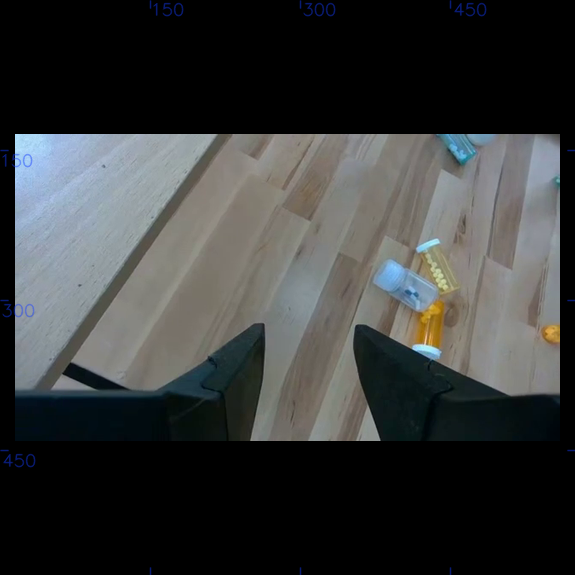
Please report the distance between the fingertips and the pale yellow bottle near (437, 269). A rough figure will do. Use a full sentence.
The gap between the jaw tips and the pale yellow bottle near (437, 269) is about 11 inches.
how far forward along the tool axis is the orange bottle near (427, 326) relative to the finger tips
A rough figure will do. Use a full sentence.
The approach-axis offset between the TCP and the orange bottle near (427, 326) is 7 inches.
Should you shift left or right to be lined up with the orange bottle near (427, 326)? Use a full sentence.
Relative to the gripper, the orange bottle near (427, 326) is on the right.
